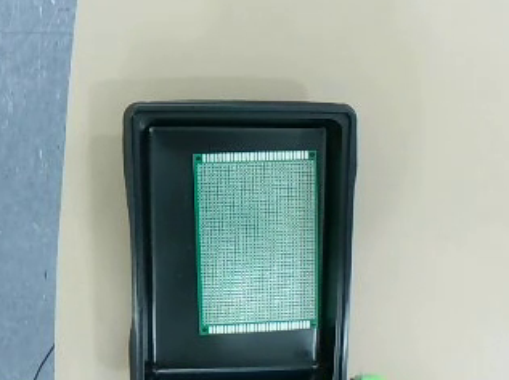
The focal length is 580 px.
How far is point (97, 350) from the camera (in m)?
0.380
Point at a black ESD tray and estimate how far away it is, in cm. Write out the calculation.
Location: (182, 366)
Endpoints: (132, 254), (350, 254)
Span in pixels = 350 - 132 = 218 px
True span ≈ 13.2 cm
Distance = focal length * true span / span in pixels = 580 * 13.2 / 218 = 35.1 cm
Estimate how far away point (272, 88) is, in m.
0.362
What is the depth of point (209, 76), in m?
0.359
